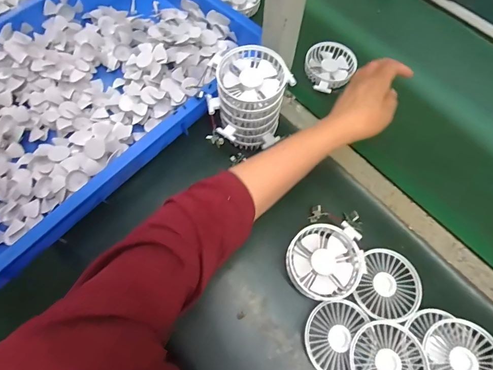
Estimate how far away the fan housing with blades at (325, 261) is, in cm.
43.9
